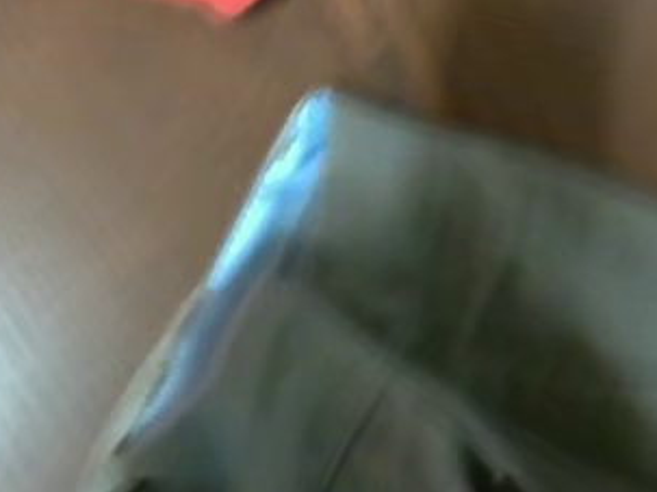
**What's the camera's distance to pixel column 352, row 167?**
The camera is separated from pixel column 352, row 167 by 20.5 centimetres.

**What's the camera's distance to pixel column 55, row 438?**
The camera is separated from pixel column 55, row 438 by 19.0 centimetres.

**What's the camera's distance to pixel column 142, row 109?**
The camera is separated from pixel column 142, row 109 by 19.6 centimetres.

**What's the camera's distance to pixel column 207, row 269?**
The camera is separated from pixel column 207, row 269 by 19.9 centimetres.

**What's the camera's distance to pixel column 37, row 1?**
The camera is separated from pixel column 37, row 1 by 19.0 centimetres.

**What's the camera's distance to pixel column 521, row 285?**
The camera is separated from pixel column 521, row 285 by 21.6 centimetres.

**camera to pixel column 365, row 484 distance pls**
The distance from the camera to pixel column 365, row 484 is 20.0 centimetres.

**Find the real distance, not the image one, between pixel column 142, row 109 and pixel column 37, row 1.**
Pixel column 142, row 109 and pixel column 37, row 1 are 3.9 centimetres apart.

